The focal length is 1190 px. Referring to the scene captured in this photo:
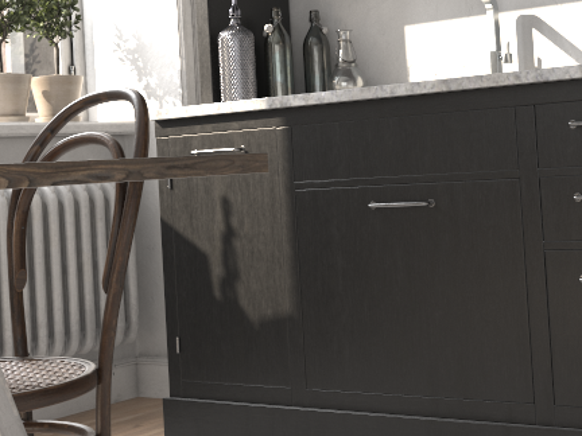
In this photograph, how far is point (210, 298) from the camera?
342 centimetres

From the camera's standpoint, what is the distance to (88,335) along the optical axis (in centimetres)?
388

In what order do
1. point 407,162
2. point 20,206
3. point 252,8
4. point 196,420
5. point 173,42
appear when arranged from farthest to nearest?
point 173,42 > point 252,8 > point 196,420 > point 407,162 > point 20,206

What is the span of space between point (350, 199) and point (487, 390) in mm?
597

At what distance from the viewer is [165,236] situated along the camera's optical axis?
351 centimetres

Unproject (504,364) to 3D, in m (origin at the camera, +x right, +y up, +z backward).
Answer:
(0.51, -0.35, -2.85)

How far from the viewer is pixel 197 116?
3.40m

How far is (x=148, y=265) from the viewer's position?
4.23 metres

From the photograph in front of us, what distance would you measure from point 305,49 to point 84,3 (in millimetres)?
1029

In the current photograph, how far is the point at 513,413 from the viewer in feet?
9.33

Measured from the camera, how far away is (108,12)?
4.27 metres

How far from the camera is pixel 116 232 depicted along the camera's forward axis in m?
1.99

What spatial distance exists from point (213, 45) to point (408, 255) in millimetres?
1039

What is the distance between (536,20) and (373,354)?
109cm

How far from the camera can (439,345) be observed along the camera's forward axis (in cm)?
296

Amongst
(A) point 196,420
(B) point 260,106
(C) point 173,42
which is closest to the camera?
(B) point 260,106

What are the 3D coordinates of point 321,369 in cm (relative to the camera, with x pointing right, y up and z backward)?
(8, -40, -319)

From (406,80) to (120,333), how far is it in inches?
48.9

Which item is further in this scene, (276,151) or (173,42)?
(173,42)

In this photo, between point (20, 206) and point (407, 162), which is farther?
point (407, 162)

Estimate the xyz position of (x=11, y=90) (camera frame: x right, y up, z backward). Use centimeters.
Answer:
(-89, 41, -388)

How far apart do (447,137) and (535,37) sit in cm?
67

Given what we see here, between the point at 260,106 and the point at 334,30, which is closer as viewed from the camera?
the point at 260,106
